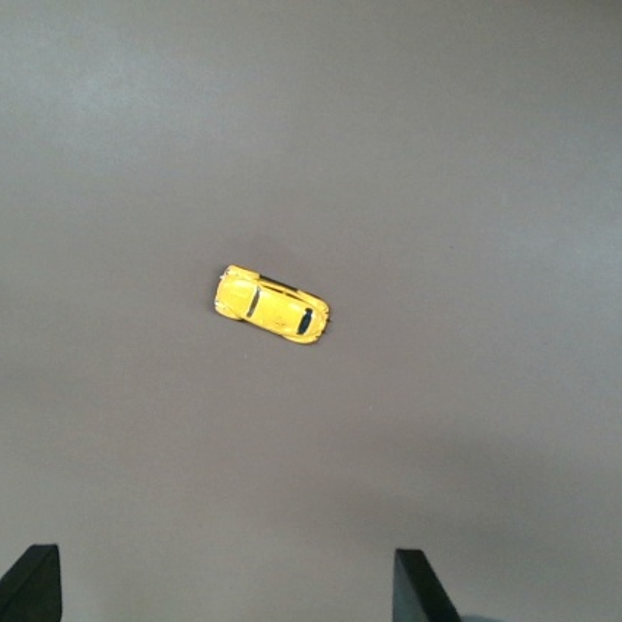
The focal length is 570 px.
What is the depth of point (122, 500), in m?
0.60
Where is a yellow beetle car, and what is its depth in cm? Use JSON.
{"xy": [269, 307], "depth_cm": 51.8}
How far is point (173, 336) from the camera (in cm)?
56.4
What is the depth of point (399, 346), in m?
0.55
